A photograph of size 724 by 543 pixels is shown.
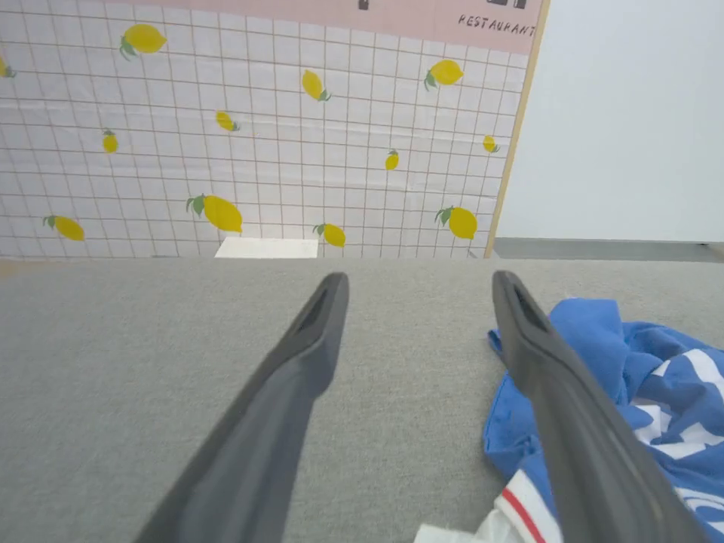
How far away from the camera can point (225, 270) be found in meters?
0.374

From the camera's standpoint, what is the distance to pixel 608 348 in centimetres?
22.0

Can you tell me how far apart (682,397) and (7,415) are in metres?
0.409

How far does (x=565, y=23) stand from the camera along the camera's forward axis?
2.630ft

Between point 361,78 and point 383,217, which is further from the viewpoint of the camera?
point 383,217

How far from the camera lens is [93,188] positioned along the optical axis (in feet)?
2.607

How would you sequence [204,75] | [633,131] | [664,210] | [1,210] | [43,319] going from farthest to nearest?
[664,210] > [633,131] > [1,210] > [204,75] > [43,319]

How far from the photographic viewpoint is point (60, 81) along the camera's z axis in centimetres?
69.0

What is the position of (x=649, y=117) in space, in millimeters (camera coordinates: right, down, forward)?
(798, -431, 925)

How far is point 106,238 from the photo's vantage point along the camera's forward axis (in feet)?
2.796

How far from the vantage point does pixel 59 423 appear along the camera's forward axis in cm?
22.9

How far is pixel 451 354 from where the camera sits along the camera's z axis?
281 millimetres

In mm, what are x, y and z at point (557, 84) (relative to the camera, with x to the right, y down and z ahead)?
(494, -477, 874)

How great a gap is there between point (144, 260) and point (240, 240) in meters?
0.477

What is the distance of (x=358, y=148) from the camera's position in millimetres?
780

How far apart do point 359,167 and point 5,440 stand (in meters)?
0.691

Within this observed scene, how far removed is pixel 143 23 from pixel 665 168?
134.3 centimetres

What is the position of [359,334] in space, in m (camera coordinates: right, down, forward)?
(-0.002, 0.049, 0.298)

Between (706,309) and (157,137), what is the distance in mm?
913

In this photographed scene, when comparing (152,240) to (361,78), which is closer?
(361,78)

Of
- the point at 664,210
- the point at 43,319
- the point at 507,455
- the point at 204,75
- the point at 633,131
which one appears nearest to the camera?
the point at 507,455

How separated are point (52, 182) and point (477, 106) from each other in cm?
87.4
